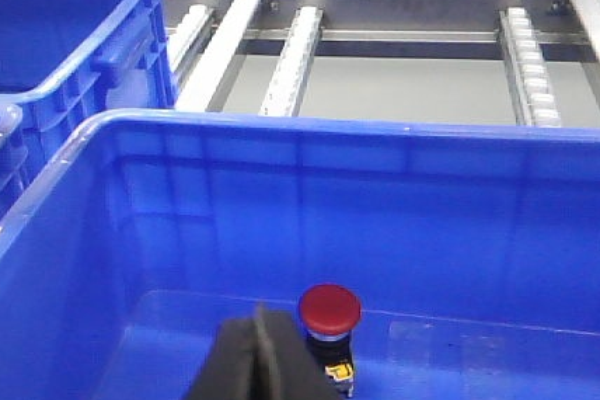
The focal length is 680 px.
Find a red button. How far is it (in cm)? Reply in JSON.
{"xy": [328, 306], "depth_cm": 42.0}
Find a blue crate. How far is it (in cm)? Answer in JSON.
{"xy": [516, 258], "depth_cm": 45.4}
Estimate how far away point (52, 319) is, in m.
0.41
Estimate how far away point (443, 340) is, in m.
0.48
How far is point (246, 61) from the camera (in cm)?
102.1
